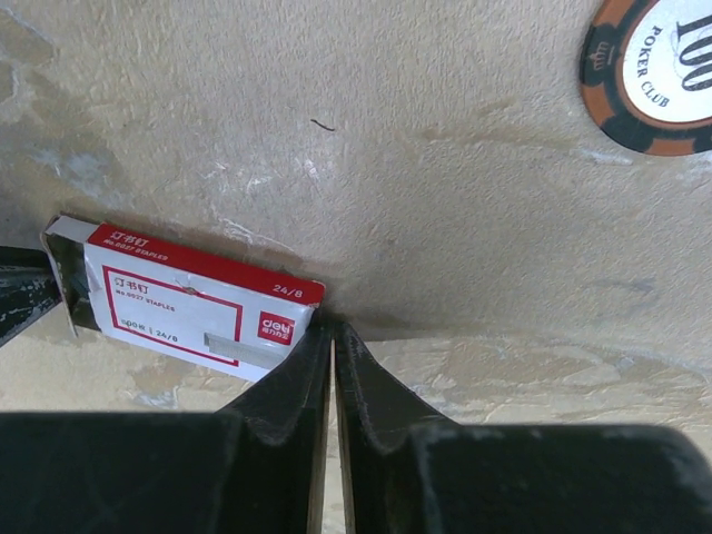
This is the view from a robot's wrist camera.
depth separation the loose chip located at (x=694, y=67) to pixel (x=170, y=194): 3.9 cm.
pixel (x=164, y=404) or pixel (x=62, y=295) in front: Pixel (x=62, y=295).
estimated 3D distance, the loose chip located at (x=694, y=67) to pixel (x=164, y=404): 19.6 cm.
depth of pixel (x=71, y=157): 12.8 cm.
estimated depth of pixel (x=265, y=190): 12.5 cm.
